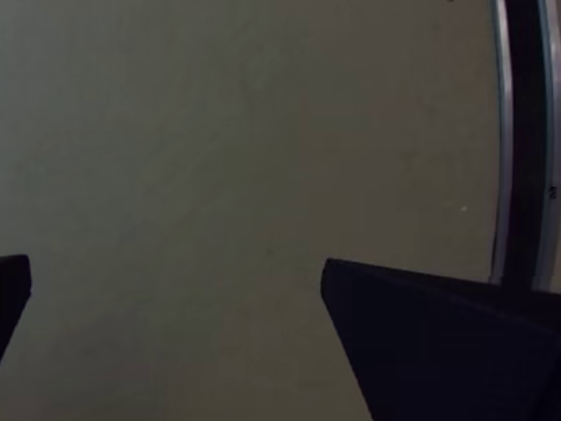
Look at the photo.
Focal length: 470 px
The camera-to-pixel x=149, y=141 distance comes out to 46 cm.
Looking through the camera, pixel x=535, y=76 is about 53 cm away.
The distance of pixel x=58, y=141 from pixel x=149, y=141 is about 10 cm.
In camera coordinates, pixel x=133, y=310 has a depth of 48 cm.
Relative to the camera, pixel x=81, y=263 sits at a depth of 46 cm.
